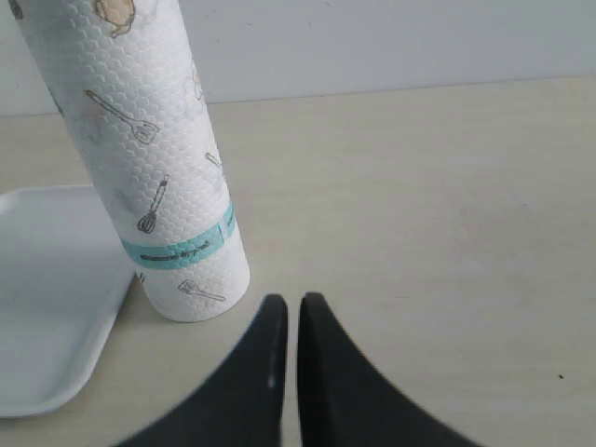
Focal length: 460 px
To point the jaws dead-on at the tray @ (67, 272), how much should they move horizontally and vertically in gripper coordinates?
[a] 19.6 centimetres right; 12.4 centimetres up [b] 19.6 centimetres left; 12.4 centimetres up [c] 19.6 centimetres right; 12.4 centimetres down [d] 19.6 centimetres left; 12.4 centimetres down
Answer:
[d]
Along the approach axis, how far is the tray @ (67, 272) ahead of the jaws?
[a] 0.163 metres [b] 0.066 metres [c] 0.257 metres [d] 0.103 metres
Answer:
[c]
